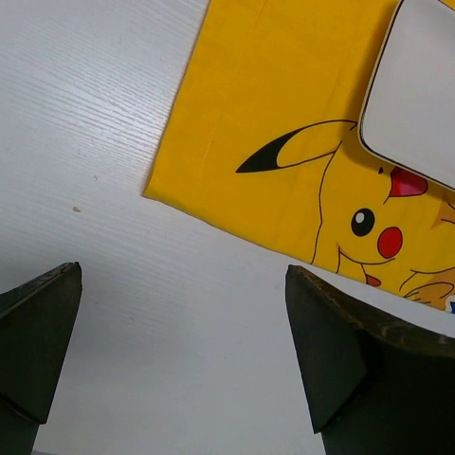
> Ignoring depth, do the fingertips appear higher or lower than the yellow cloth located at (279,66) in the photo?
Lower
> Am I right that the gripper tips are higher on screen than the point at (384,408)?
Yes
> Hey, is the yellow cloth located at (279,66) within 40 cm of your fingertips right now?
Yes
